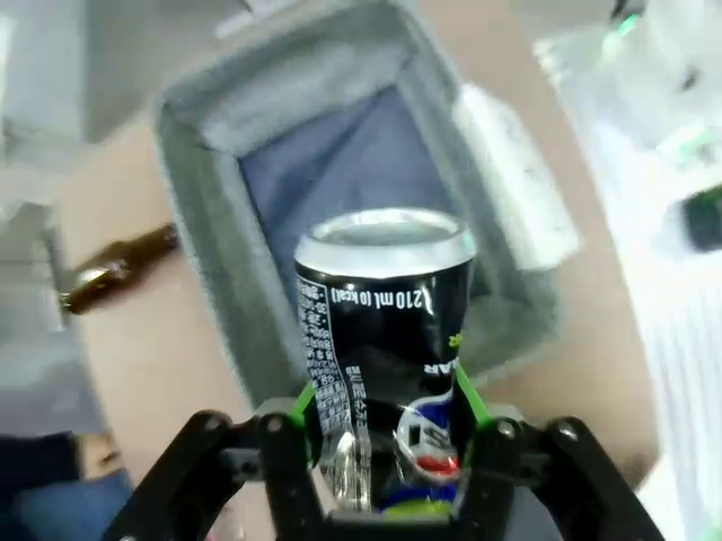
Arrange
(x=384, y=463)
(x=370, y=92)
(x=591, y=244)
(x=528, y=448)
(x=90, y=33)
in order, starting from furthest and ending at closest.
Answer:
(x=90, y=33) → (x=370, y=92) → (x=591, y=244) → (x=384, y=463) → (x=528, y=448)

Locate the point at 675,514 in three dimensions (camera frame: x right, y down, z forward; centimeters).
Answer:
(28.8, 21.8, 24.5)

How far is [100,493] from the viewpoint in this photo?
1.541ft

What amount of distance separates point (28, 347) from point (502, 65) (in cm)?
203.6

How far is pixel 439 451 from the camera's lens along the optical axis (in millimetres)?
119

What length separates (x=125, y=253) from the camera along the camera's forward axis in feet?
1.203

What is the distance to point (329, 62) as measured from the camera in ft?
1.061

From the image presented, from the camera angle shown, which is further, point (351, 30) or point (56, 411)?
point (56, 411)

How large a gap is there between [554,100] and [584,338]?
0.211 metres

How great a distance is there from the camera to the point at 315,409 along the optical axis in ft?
0.396

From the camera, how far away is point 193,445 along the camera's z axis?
9.6 cm

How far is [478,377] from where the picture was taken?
246 millimetres

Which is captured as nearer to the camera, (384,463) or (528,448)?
(528,448)

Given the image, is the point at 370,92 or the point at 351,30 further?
the point at 370,92

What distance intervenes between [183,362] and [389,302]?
36.0cm

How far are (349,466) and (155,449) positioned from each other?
39.8 centimetres

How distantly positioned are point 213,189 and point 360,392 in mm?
278

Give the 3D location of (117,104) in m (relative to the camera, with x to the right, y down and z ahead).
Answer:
(-1.109, -0.787, 1.522)

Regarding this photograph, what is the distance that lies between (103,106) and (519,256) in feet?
6.574

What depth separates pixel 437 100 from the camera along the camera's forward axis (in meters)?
0.315

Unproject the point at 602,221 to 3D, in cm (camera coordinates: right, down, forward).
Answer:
(20.8, -4.7, 30.7)

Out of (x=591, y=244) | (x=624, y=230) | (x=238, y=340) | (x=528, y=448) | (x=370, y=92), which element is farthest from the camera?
(x=624, y=230)

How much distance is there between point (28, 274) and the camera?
1433mm
